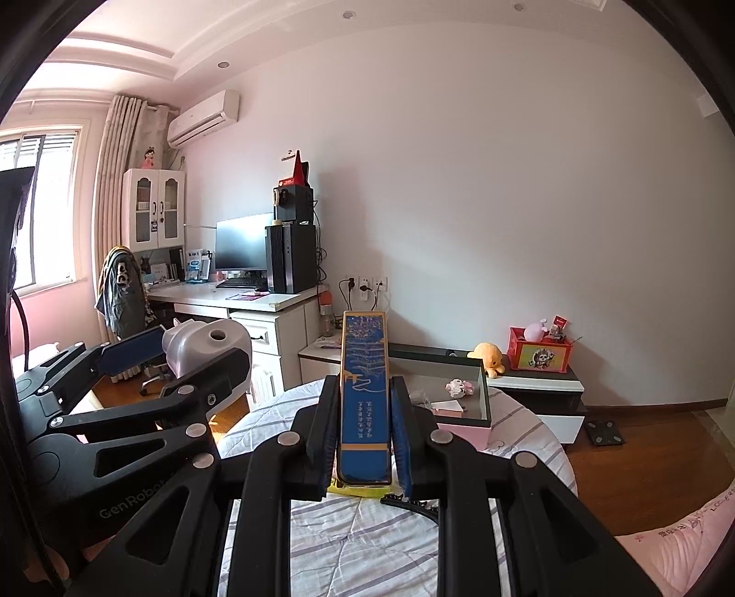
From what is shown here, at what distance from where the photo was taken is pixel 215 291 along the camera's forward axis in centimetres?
160.6

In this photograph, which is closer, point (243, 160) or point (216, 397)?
point (216, 397)

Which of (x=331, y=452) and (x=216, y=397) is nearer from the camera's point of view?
(x=331, y=452)

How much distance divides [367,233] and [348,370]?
1512 millimetres

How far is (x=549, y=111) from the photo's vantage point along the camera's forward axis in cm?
101.2

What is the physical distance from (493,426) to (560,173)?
4.722 feet

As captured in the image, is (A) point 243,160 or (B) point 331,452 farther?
(A) point 243,160

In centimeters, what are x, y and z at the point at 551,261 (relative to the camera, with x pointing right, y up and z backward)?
(100.3, 27.9, -124.0)

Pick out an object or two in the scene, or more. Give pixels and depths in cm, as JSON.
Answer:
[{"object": "blue case", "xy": [363, 400], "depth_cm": 10.0}, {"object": "open box", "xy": [459, 390], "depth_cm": 50.4}, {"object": "monitor", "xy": [241, 244], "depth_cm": 166.1}]

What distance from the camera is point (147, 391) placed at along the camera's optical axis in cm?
156.2

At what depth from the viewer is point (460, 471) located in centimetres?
6.0

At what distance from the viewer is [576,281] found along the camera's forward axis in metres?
1.21

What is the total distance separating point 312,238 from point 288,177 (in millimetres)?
371

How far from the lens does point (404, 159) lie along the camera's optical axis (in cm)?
137.7

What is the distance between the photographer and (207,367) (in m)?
0.11

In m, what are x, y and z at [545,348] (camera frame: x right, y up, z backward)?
(0.896, -0.164, -1.165)

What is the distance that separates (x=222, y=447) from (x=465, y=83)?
6.203ft

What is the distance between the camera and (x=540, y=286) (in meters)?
1.29
